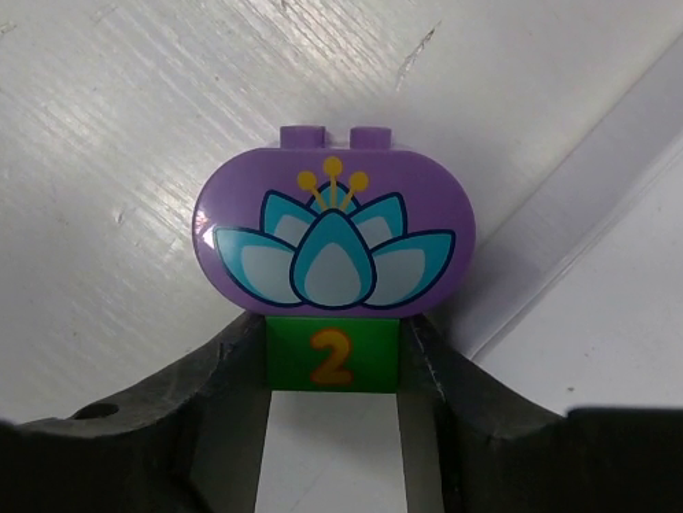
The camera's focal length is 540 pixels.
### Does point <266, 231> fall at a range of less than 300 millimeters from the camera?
yes

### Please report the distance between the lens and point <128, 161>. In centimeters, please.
14.8 centimeters

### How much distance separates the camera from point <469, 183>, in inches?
5.8 inches

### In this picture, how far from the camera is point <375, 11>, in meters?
0.137 meters

